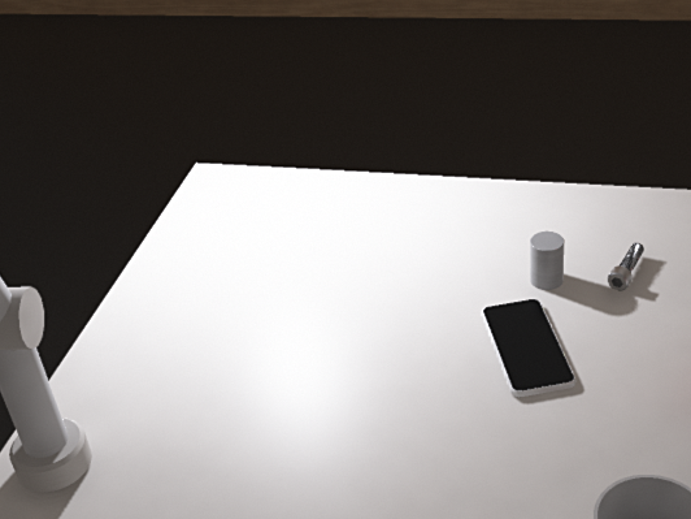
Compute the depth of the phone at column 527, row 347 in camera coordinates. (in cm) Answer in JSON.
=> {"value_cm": 110.9}
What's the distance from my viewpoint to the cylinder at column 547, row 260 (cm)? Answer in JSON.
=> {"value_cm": 116.9}
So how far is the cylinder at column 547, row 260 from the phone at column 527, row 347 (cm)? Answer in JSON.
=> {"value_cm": 11.5}
